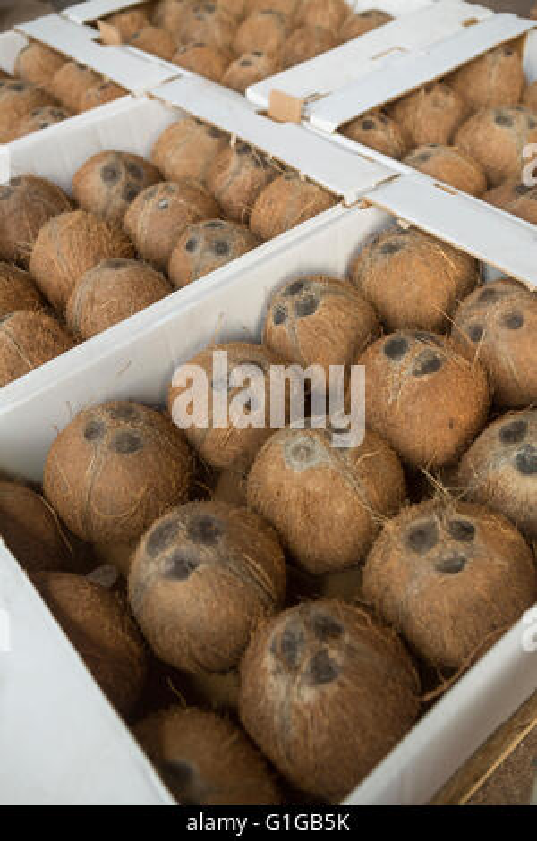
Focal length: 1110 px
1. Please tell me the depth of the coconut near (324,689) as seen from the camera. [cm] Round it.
About 64 centimeters from the camera.
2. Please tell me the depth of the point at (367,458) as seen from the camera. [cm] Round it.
About 77 centimeters from the camera.
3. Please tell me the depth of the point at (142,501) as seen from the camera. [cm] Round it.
About 80 centimeters from the camera.
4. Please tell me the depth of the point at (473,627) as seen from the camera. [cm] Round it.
About 69 centimeters from the camera.
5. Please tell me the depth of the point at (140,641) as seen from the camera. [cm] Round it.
About 74 centimeters from the camera.
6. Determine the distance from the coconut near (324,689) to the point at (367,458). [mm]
Around 187 millimeters, point to point.
